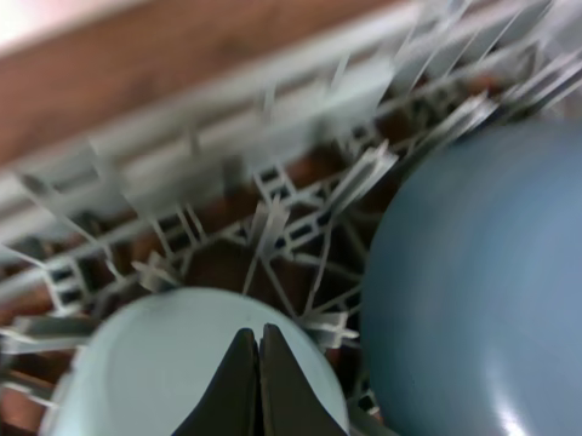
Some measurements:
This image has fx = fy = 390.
<question>Please identify which of the spot at pixel <204, 309> and the spot at pixel <392, 86> is nearest the camera.</question>
<answer>spot at pixel <204, 309></answer>
<question>What's the z-distance of the spot at pixel <137, 170> from the camera? Answer in mm. No need to be exact. Number only.</question>
<answer>181</answer>
<question>In the actual world, the spot at pixel <538, 124> is how far from the spot at pixel <480, 165>? Answer in mm. No need to be exact. Number only.</question>
<answer>38</answer>
